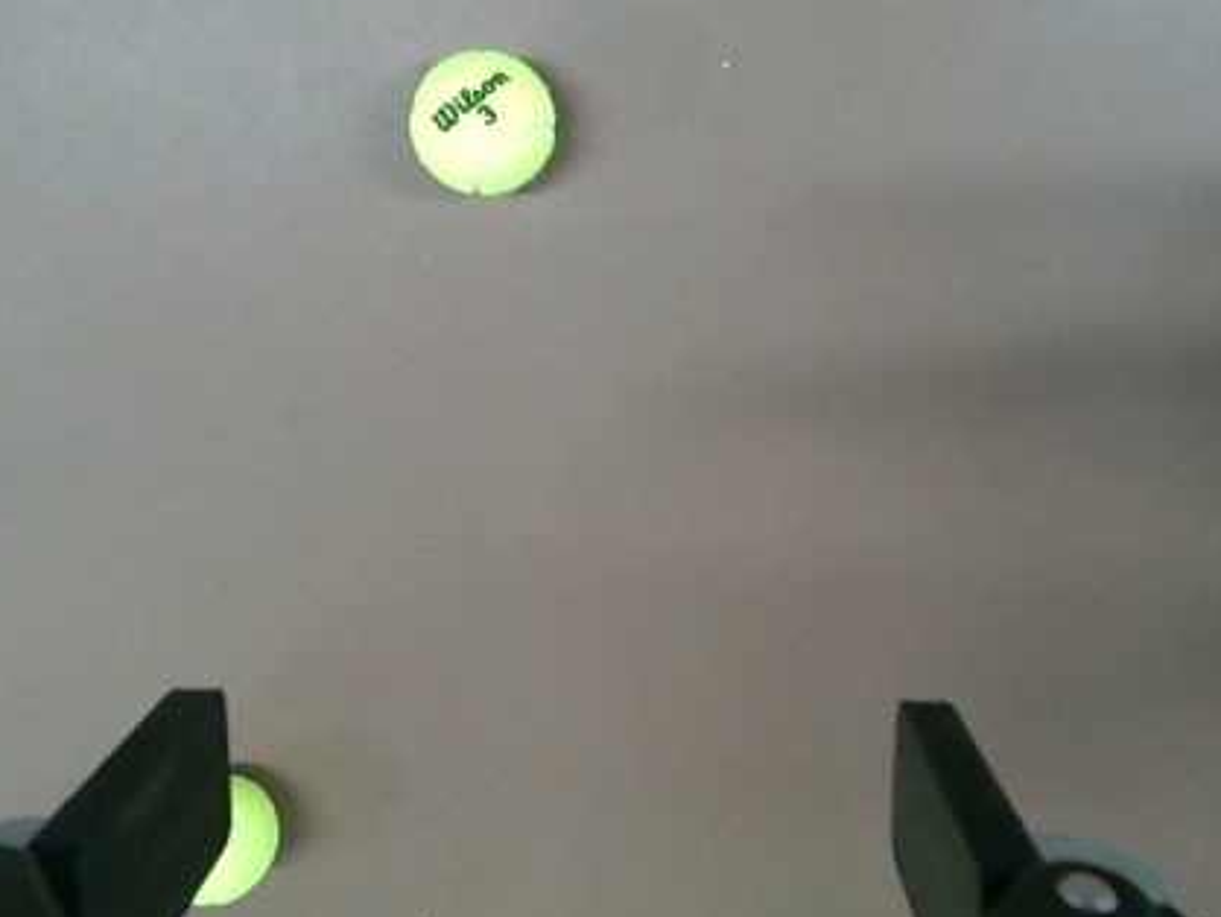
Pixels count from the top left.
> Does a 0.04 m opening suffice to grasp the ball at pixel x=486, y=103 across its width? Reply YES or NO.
NO
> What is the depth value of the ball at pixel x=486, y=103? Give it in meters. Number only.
0.518
